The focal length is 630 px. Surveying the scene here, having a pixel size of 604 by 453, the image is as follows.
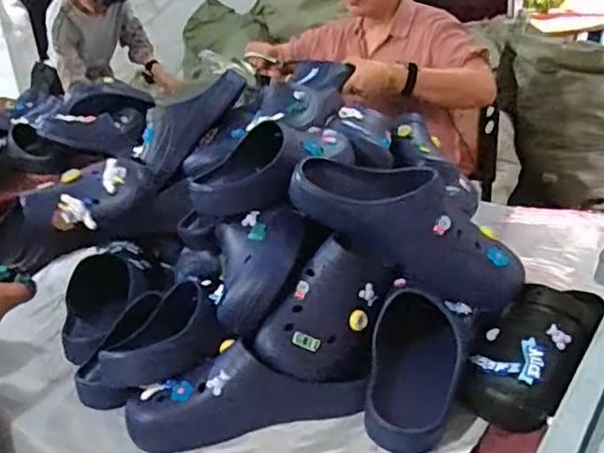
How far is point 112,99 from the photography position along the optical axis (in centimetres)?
163.0

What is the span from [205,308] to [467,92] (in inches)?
42.69

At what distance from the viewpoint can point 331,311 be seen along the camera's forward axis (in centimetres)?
74.8

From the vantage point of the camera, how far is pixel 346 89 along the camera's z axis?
5.266 feet

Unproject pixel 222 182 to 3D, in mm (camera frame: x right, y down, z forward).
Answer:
(-110, -61, 861)

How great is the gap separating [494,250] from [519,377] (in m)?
0.154

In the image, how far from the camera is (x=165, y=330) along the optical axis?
787mm

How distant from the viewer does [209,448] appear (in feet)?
2.365

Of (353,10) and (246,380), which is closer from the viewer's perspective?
(246,380)

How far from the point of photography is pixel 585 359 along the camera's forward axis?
70.7 cm

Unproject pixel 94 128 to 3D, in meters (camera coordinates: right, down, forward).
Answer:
(-0.538, -0.253, 1.608)

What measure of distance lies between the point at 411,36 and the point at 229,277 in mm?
1182

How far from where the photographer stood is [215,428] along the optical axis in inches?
28.29

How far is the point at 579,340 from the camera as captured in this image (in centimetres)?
74.4

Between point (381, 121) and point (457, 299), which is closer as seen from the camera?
point (457, 299)

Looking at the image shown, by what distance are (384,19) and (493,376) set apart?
1328mm

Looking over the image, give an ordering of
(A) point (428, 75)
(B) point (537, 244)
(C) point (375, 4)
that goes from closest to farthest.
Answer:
(B) point (537, 244) < (A) point (428, 75) < (C) point (375, 4)

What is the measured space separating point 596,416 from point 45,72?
237.8cm

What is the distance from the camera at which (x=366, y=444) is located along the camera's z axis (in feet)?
2.292

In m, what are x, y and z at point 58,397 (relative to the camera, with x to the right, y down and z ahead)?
(-0.327, 0.229, 0.833)

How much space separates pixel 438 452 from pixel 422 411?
0.045m

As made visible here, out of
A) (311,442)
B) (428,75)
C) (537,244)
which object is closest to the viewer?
(311,442)

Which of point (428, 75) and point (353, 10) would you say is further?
point (353, 10)
